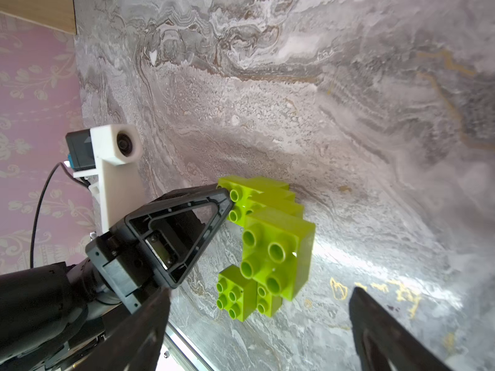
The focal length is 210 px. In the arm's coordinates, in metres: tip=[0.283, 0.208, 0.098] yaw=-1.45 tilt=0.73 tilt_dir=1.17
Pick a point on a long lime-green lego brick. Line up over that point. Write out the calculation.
Long lime-green lego brick: pixel (236, 289)
Where the gripper would land: (268, 291)
Offset right in the picture ≈ -0.063 m
Offset up in the picture ≈ -0.047 m
Picture right, in the arm's axes = (cos(yaw), sin(yaw)) = (cos(-1.45), sin(-1.45)) = (0.121, -0.993)
Picture up, in the arm's axes = (-sin(yaw), cos(yaw)) = (0.993, 0.121)
Move = offset right × picture right + offset up × picture up = -0.063 × (0.121, -0.993) + (-0.047) × (0.993, 0.121) = (-0.054, 0.057) m
New position = tip + move = (0.283, 0.208) + (-0.054, 0.057) = (0.229, 0.265) m
Distance to move = √((-0.054)² + 0.057²) = 0.079 m
Lined up before the move (within 0.02 m)? 0.079 ≥ 0.02, so no
